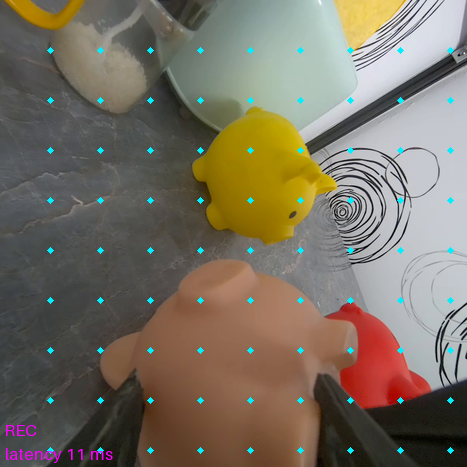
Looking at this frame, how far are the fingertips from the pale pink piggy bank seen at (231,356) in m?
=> Approx. 0.012 meters.
